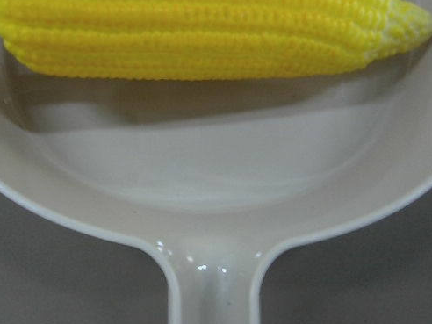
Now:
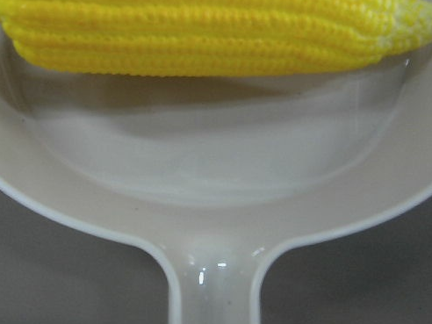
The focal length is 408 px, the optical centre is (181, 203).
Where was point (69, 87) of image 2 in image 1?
out of view
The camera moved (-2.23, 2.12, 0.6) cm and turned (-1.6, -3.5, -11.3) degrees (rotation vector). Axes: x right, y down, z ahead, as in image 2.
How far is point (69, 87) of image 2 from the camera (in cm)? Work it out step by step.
In image 1: out of view, so can't triangulate
Estimated depth ≈ 19.3 cm
